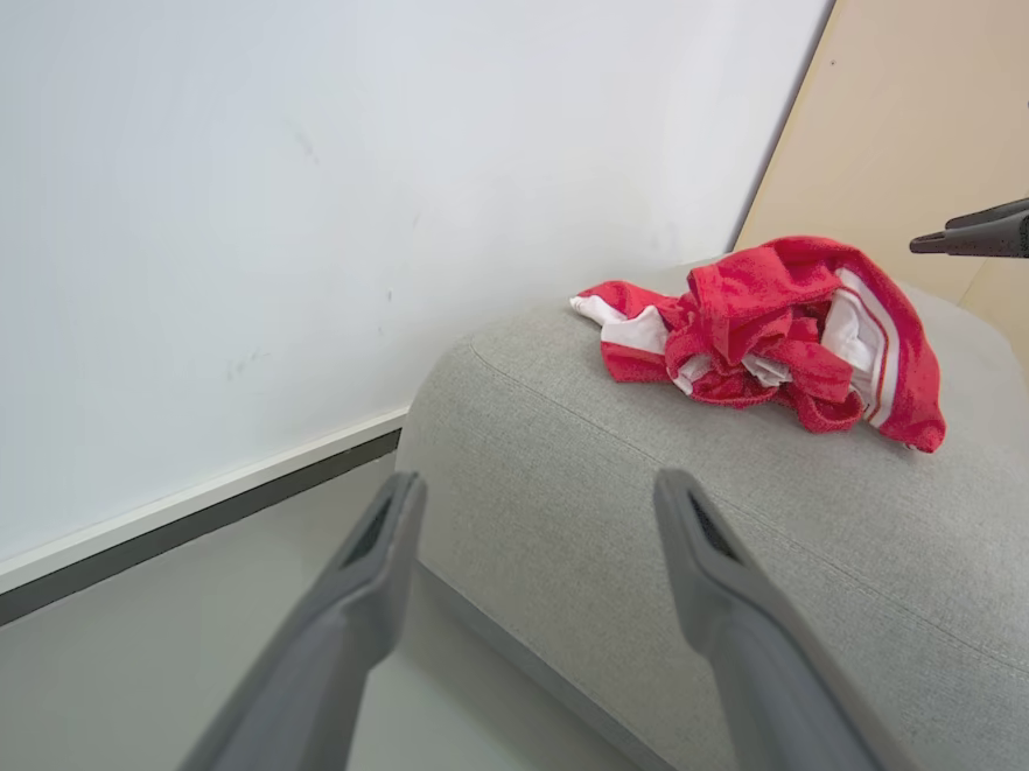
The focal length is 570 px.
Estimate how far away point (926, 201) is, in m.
1.317
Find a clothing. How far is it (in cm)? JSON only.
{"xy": [791, 331], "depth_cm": 40.6}
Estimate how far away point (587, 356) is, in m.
0.487
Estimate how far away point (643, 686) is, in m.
0.447
